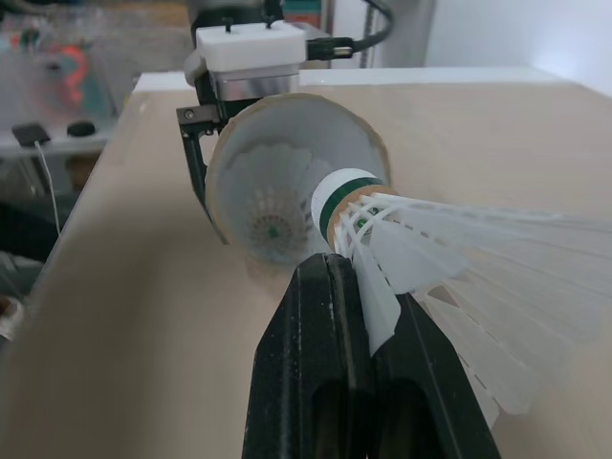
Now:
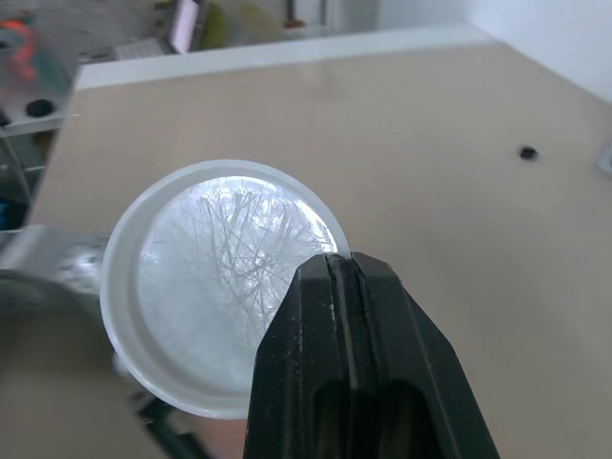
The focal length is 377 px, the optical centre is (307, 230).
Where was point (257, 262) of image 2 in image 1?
out of view
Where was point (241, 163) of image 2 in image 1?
moved
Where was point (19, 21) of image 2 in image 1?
[75, 48]
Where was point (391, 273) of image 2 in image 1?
on the gripper
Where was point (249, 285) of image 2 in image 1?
out of view
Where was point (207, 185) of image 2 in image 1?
moved
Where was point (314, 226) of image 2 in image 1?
moved
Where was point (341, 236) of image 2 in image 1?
moved
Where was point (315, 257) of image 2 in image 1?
on the gripper
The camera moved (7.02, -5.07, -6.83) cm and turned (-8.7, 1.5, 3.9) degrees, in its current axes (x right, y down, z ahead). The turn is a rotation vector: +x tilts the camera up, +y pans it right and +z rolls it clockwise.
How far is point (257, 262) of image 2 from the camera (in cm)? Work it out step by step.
Same point in image 1: out of view, so can't triangulate
Depth ≈ 11.3 cm
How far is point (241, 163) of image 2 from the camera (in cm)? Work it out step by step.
Same point in image 1: it moved, so can't triangulate
Depth ≈ 11.0 cm
